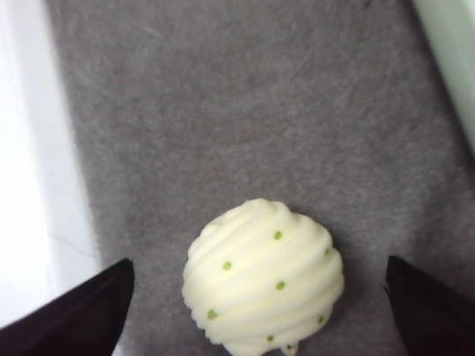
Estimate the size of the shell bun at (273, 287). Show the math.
Real size ≈ 5.4 cm
Edge pixels: (196, 238), (326, 322)
Size in pixels = √((326 - 196)² + (322 - 238)²) = 155 px
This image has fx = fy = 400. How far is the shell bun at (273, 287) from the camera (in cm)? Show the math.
Depth = focal length · real size / size in pixels = 400 · 5.4 / 155 = 13.9 cm
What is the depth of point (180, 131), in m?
0.172
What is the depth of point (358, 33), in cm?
18.5
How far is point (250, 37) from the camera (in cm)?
18.2
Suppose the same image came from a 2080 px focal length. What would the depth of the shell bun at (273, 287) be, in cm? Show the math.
Depth = focal length · real size / size in pixels = 2080 · 5.4 / 155 = 72.5 cm
